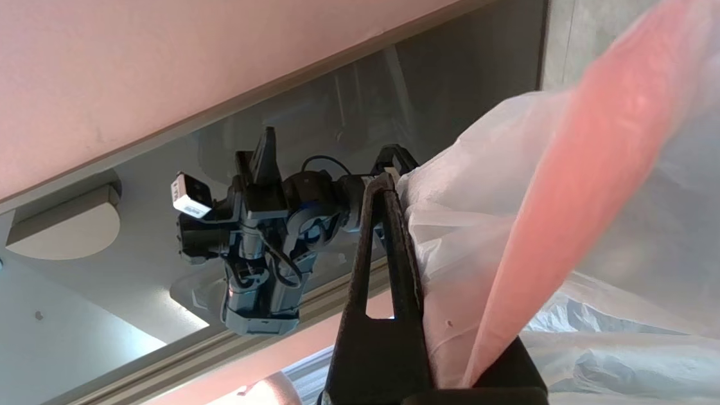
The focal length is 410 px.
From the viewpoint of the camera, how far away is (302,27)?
0.611 metres

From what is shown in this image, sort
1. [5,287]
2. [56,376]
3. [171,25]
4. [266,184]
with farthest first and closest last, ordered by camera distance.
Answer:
[56,376] > [5,287] > [171,25] > [266,184]

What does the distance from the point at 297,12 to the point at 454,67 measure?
1.024 ft

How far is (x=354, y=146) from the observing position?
806 millimetres

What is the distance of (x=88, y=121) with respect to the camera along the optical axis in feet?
1.954

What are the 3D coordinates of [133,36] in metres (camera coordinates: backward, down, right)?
(-0.543, -0.215, -0.294)

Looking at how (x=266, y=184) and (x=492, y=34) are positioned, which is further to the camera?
(x=492, y=34)

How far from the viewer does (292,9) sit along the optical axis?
0.588 metres

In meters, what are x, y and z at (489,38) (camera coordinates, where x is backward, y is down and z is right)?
(-0.746, -0.296, 0.235)

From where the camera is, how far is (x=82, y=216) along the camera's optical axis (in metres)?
0.673

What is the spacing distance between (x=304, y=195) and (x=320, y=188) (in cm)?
2.2

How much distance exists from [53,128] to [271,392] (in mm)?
750

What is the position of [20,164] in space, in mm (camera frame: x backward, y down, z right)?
(-605, -55, -489)

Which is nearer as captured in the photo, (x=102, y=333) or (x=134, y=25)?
(x=134, y=25)

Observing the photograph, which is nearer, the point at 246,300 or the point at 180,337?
the point at 246,300

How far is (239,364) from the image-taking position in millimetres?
969

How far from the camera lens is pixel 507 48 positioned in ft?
2.536

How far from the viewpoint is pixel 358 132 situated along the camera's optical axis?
78.7cm

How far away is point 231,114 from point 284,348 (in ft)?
1.914

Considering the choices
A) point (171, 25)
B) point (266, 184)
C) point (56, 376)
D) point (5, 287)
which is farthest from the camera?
point (56, 376)

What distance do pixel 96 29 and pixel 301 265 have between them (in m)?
0.392

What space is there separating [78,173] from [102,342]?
452 mm

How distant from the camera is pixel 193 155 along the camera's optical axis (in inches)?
27.13
